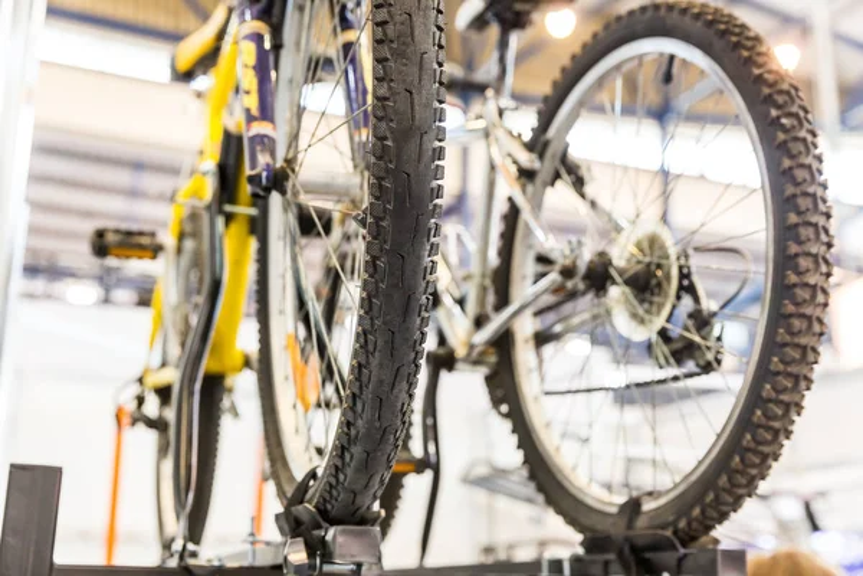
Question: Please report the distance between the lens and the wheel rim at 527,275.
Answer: 202 centimetres.

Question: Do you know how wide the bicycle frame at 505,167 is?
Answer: 17 centimetres.

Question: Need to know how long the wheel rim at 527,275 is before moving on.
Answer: 59 centimetres.

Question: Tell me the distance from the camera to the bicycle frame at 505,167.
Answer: 197 centimetres.

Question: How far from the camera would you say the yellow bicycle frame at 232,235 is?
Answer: 202 centimetres.

